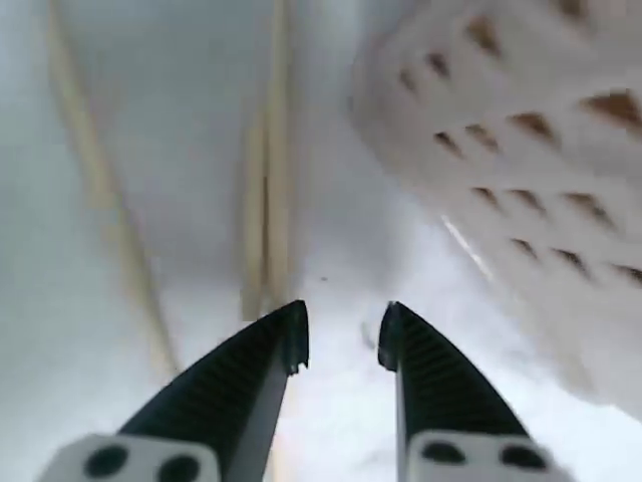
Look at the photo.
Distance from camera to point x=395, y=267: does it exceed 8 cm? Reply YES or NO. YES
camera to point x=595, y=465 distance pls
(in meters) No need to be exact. ~0.16 m
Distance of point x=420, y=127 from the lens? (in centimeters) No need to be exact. ~11 cm
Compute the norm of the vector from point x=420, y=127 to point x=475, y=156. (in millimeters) ~19 mm
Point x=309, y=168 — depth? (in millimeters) ~131 mm
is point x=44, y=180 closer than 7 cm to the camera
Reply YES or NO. NO
